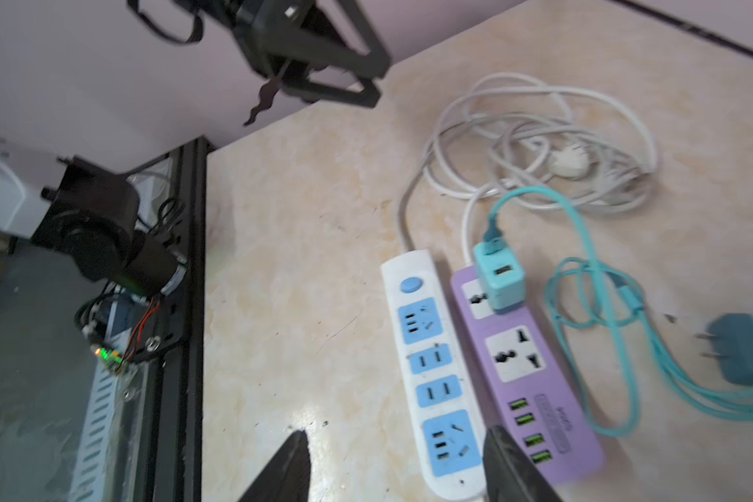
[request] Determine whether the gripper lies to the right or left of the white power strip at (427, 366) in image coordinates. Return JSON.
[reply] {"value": "left"}
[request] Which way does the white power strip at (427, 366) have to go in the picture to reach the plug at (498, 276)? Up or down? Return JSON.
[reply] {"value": "up"}
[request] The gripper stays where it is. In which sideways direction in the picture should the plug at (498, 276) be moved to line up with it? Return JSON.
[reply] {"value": "left"}
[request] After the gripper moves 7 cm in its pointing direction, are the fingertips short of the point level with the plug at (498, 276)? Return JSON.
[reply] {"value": true}
